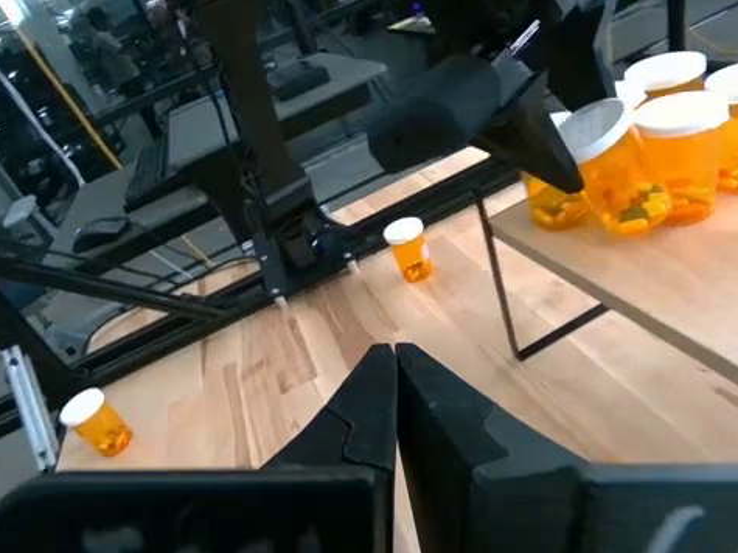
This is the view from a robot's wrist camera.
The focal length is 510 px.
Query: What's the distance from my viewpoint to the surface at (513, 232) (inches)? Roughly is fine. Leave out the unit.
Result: 14
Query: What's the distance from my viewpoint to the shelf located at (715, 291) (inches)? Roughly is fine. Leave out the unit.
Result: 10
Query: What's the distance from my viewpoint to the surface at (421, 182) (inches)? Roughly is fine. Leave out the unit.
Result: 32
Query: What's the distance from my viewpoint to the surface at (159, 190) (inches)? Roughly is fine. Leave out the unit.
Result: 41
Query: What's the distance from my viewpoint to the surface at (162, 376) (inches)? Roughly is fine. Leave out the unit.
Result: 25
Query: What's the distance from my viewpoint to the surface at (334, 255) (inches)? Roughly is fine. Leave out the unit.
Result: 27
